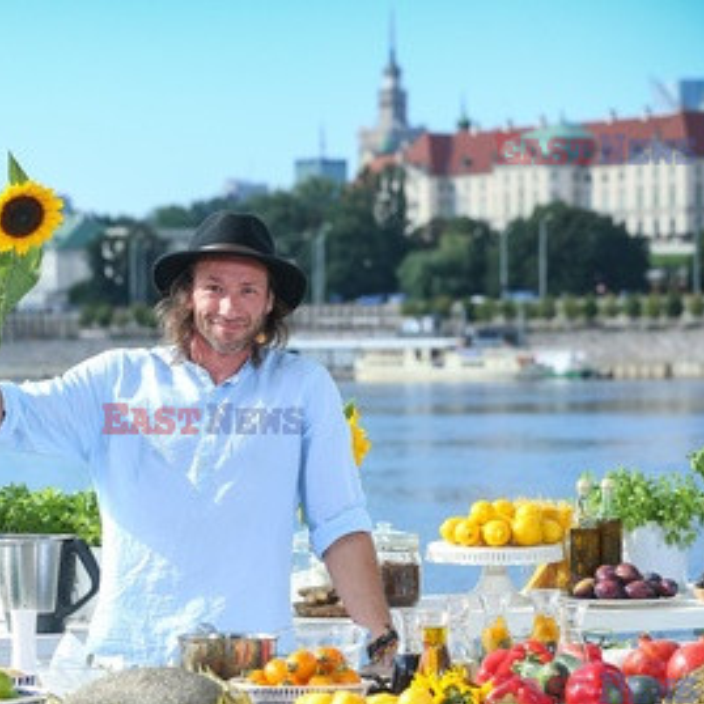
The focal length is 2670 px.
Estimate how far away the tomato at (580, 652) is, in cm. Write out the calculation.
Opposite edges: (557, 653), (602, 652)
True size ~ 7.4 cm
Size in the image = sqrt((602 - 557)**2 + (653 - 652)**2) = 45 px
Depth = focal length * true size / size in the image = 2670 * 7.4 / 45 = 439.1 cm
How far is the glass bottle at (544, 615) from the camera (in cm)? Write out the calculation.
Opposite edges: (544, 589), (545, 645)
True size ~ 9.8 cm
Size in the image = sqrt((545 - 544)**2 + (645 - 589)**2) = 56 px
Depth = focal length * true size / size in the image = 2670 * 9.8 / 56 = 467.3 cm
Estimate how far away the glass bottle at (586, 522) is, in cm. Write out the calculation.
Opposite edges: (584, 473), (584, 578)
True size ~ 25.7 cm
Size in the image = 578 - 473 = 105 px
Depth = focal length * true size / size in the image = 2670 * 25.7 / 105 = 653.5 cm
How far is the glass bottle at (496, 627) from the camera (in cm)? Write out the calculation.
Opposite edges: (491, 593), (492, 652)
True size ~ 9.9 cm
Size in the image = sqrt((492 - 491)**2 + (652 - 593)**2) = 59 px
Depth = focal length * true size / size in the image = 2670 * 9.9 / 59 = 448.0 cm
